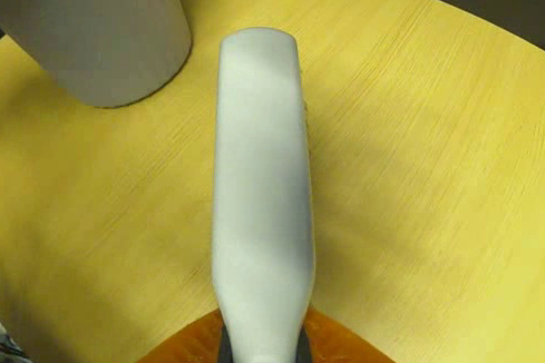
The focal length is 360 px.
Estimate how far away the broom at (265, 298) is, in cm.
11.5
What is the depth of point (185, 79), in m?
0.361
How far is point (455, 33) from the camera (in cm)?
34.1
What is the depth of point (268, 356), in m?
0.100
